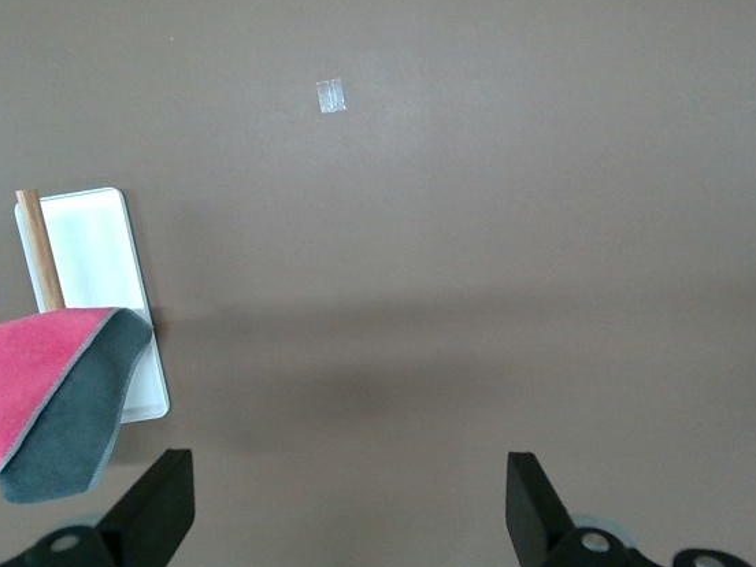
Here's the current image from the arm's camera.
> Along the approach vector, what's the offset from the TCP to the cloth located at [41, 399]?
25.1 centimetres
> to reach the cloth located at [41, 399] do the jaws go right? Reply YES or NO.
NO
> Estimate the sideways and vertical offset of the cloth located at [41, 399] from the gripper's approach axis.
left by 26.6 centimetres, down by 7.1 centimetres
